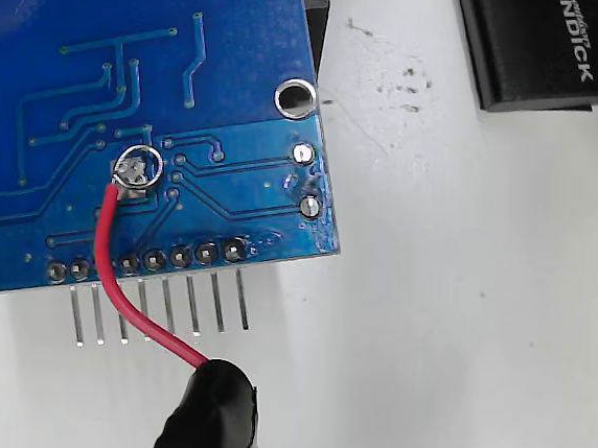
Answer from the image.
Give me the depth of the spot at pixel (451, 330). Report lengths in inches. 8.5
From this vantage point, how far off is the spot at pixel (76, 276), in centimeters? 13.7
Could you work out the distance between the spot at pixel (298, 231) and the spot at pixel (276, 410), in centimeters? 9.2
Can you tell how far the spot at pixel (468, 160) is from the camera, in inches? 8.8
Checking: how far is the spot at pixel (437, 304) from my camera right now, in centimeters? 21.7
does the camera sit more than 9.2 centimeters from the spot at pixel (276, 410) yes
